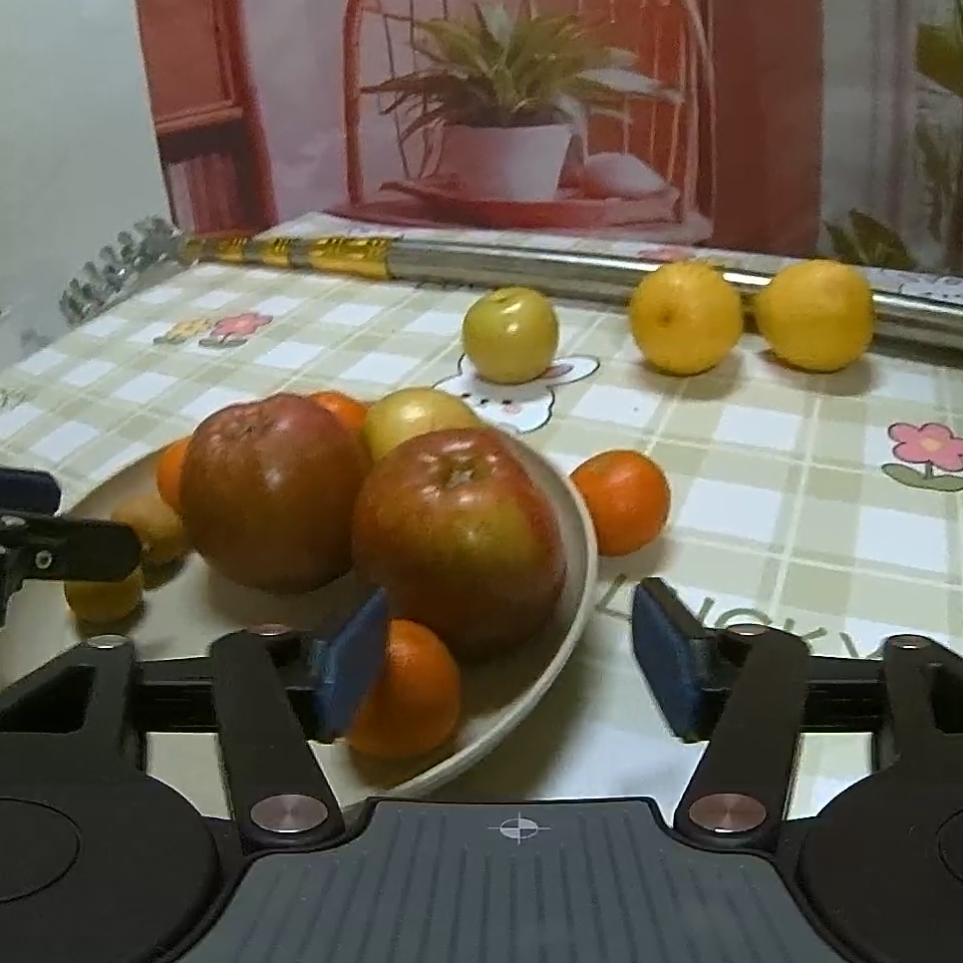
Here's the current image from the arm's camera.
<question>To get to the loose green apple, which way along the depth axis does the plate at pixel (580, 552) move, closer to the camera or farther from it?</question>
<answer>farther</answer>
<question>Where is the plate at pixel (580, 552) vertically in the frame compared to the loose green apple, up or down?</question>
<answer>down</answer>
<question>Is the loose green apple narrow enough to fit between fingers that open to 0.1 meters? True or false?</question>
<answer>True.</answer>
